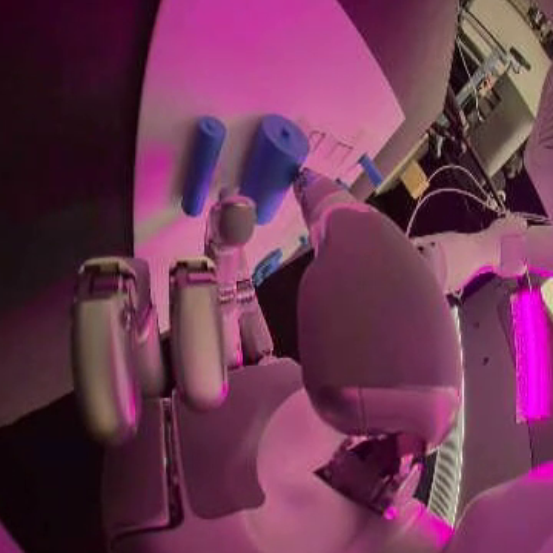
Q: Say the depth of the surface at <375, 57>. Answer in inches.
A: 4.7 in
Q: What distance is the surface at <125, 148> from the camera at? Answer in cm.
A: 7.3 cm
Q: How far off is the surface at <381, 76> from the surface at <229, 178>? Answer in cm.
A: 16.7 cm
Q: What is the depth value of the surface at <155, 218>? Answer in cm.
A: 11.8 cm
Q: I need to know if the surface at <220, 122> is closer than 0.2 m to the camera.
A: yes
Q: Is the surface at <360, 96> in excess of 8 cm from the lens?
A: yes
